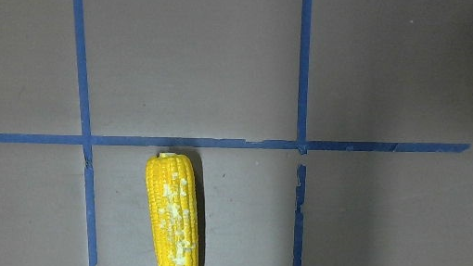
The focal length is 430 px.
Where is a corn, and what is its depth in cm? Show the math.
Position in the image: (170, 173)
Opposite edges: (153, 236), (197, 231)
Size in the image = √((197 − 153)² + (236 − 231)²) = 44 px
Physical size ≈ 4.7 cm
Distance = focal length × physical size / size in the image = 430 × 4.7 / 44 = 45.9 cm
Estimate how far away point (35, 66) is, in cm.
46.0
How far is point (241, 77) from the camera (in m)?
0.46
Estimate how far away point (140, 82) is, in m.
0.46
